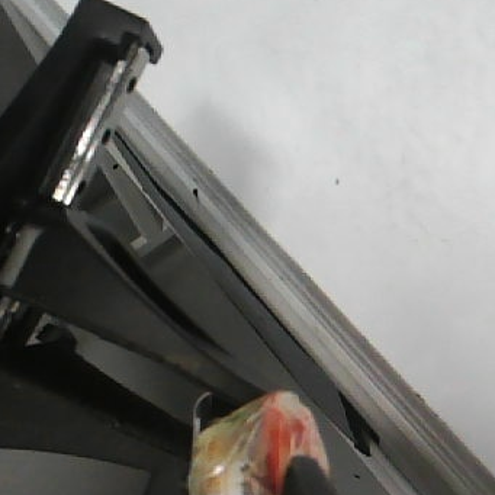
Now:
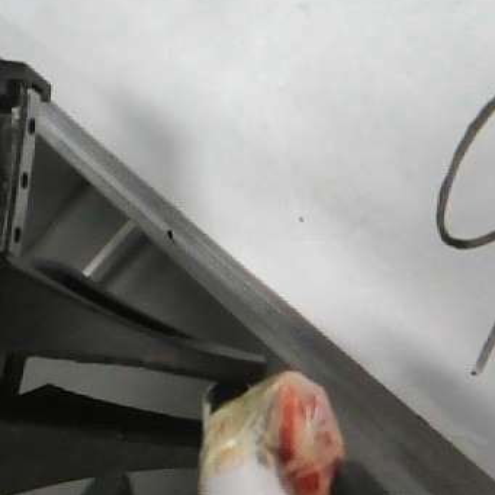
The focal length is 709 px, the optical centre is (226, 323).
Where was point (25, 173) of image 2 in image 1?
moved
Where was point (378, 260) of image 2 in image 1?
[408, 223]
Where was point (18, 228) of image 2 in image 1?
moved
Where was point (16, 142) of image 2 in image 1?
moved
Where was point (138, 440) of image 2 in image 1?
moved
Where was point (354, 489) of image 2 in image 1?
on the gripper
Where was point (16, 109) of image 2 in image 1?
moved
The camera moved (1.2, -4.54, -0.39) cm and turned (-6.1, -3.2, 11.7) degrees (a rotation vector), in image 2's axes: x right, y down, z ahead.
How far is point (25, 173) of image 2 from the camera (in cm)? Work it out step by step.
In image 1: it moved, so can't triangulate
Depth by eye ≈ 19.3 cm
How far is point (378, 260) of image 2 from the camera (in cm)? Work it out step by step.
In image 1: (408, 223)
Lens distortion: small
With the camera's turn undone = (408, 223) rotated by (6.1, 3.2, -11.7) degrees = (422, 102)
Shift in y = 102 - 260 = -158 px
Pixels from centre = 102 - 323 = -221 px
Depth = (focal length · move down - pixels from centre · move ahead) / shift = (709 · (-4.54) - (-221) · (-0.39)) / (-158) = (-3218.86 - 86.19) / (-158) = -3305.05 / (-158) = 20.9 cm
